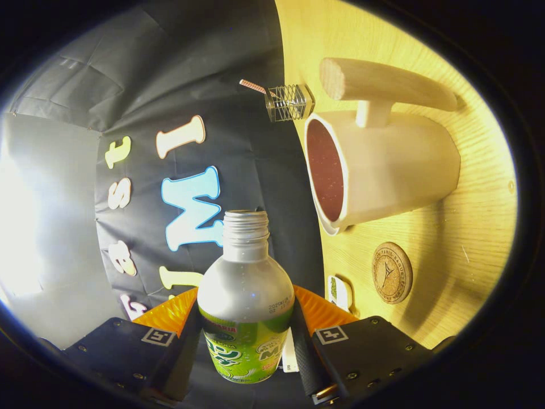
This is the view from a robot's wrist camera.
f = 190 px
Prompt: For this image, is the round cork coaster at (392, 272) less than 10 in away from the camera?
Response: Yes

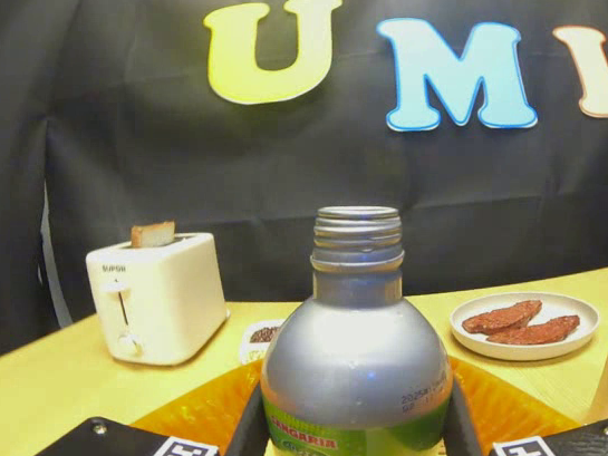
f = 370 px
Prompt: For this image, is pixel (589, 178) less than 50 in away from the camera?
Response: Yes

